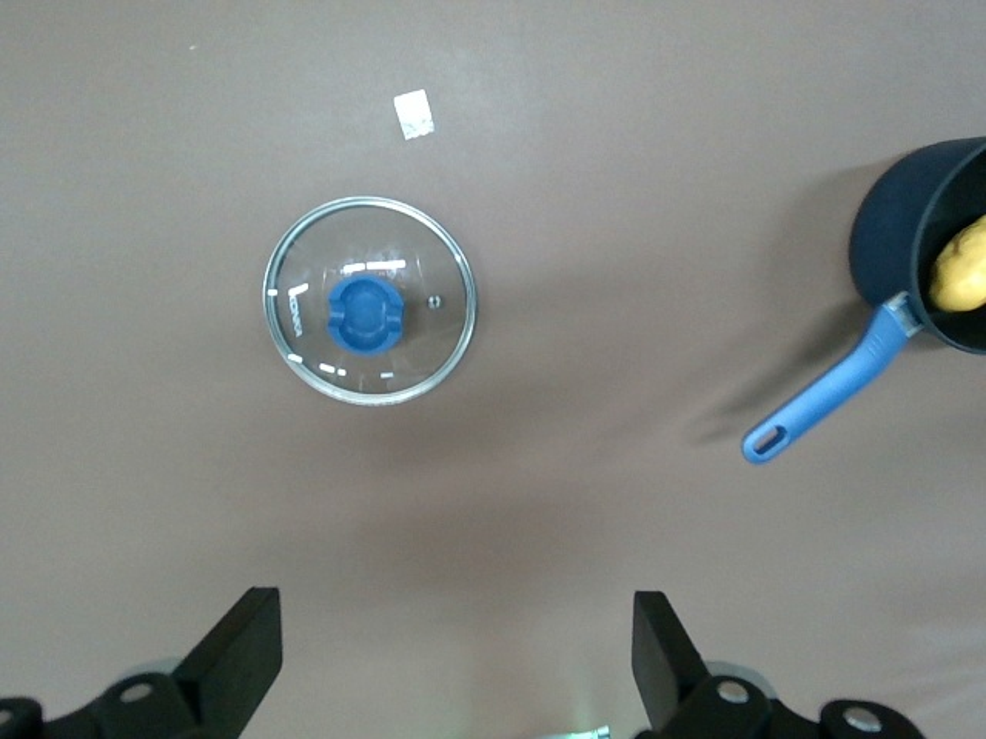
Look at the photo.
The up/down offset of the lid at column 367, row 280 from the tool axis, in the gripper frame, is 10.8 centimetres up.
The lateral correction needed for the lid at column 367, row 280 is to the left.
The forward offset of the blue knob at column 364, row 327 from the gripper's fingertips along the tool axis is 29.4 centimetres.
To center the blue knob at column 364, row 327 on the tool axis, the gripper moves 9.1 centimetres left and 7.4 centimetres up.
